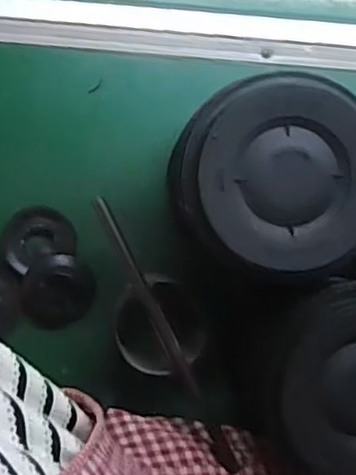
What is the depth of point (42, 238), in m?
0.50
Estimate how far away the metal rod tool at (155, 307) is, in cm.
46.4
